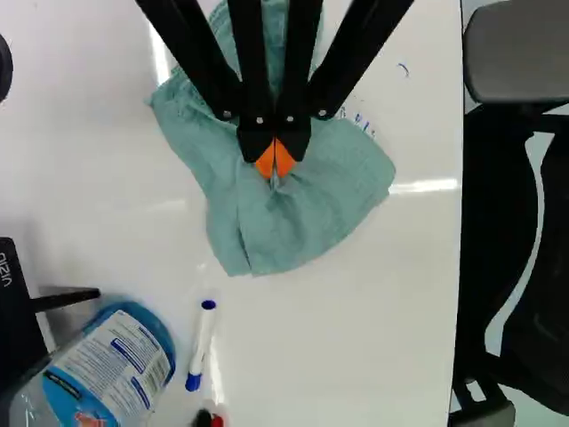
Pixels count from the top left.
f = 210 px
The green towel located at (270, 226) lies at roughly 8.2 inches from the camera.
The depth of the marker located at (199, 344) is 9.7 inches.
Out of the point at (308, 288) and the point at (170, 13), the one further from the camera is the point at (308, 288).
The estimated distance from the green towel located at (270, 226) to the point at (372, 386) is 10.1 inches.
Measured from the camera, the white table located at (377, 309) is 9.9 inches away.
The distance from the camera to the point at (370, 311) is 9.9 inches.
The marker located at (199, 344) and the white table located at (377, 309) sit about 8.4 inches from each other.
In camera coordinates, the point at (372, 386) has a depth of 10.6 inches.
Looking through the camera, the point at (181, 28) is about 3.3 inches away.
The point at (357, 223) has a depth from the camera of 8.8 inches.
